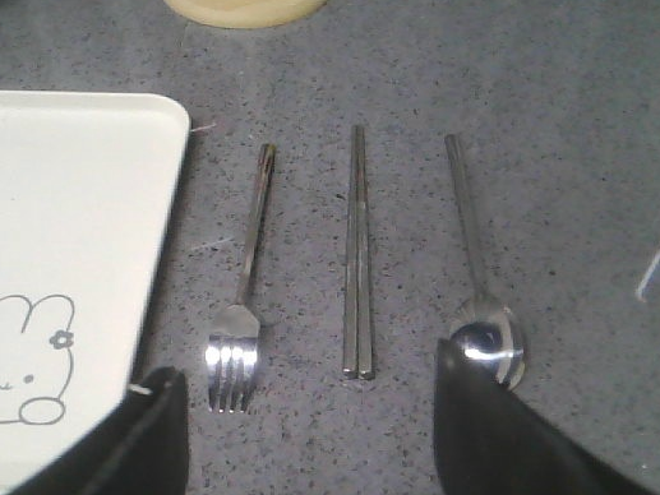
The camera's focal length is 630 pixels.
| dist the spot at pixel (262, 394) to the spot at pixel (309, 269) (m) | 0.08 |
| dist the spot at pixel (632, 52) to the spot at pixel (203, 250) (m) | 0.36 |
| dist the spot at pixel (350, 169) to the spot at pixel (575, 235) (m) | 0.14 |
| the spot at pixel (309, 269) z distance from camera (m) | 0.34 |
